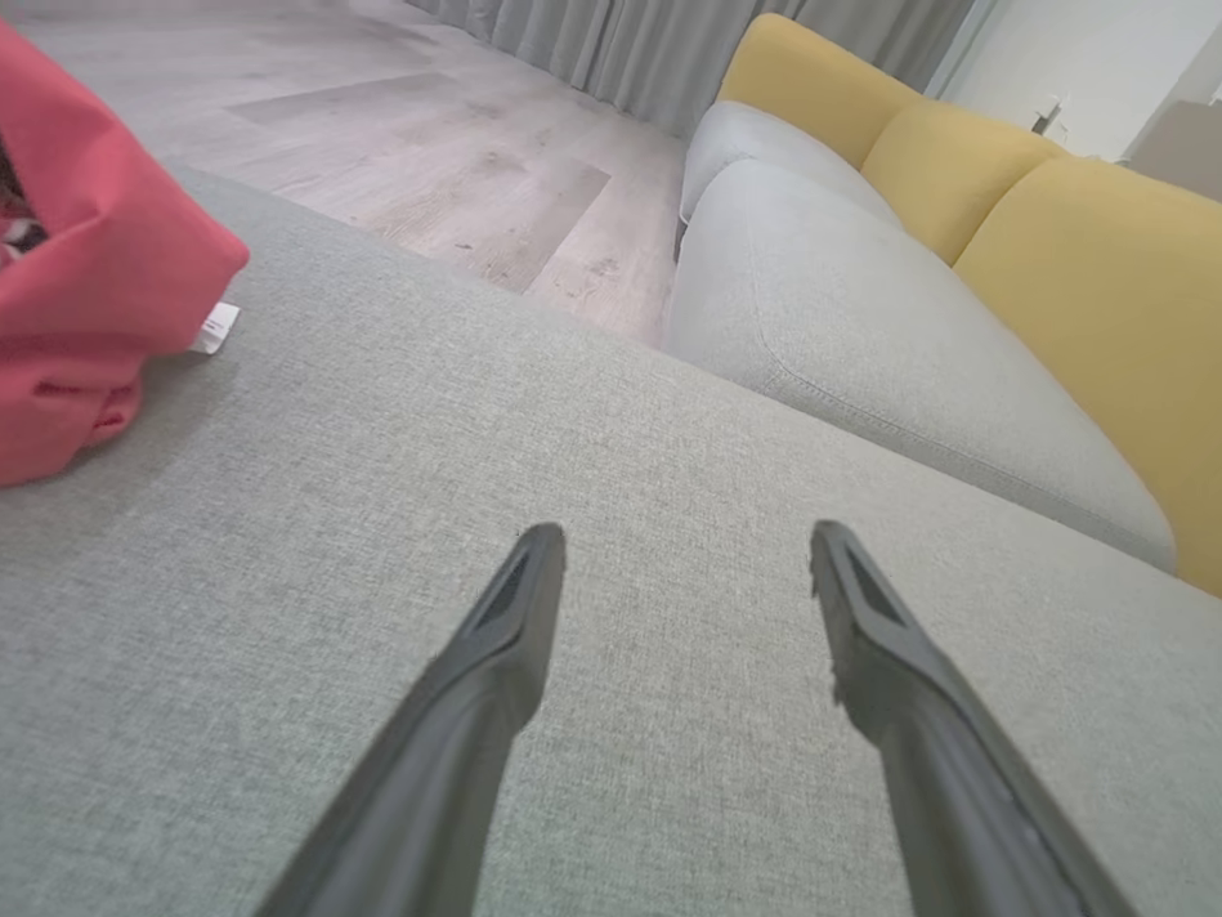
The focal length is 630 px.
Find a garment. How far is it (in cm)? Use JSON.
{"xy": [45, 262], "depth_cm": 13.0}
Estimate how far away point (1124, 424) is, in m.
0.866
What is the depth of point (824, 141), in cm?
245.9
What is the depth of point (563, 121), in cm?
242.1
